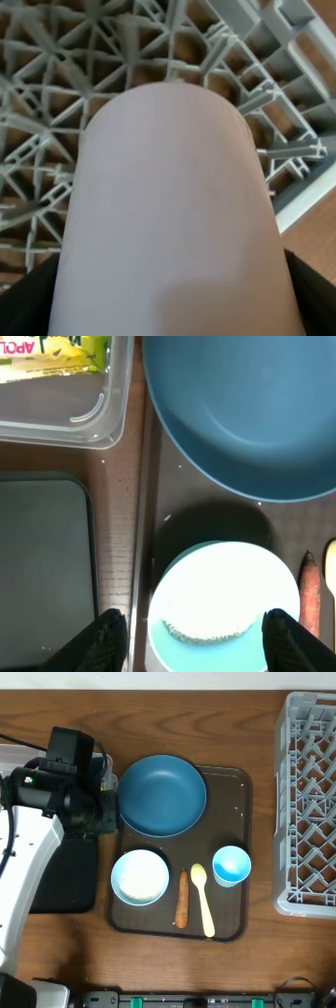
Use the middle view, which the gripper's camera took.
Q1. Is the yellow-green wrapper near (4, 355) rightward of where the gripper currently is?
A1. No.

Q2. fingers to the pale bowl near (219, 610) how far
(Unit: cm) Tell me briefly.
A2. Distance from the claw tips to the pale bowl near (219, 610) is estimated at 19.6 cm.

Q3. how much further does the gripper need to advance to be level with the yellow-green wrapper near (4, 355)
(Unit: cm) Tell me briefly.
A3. To be level with the yellow-green wrapper near (4, 355), the gripper must still advance 15.9 cm.

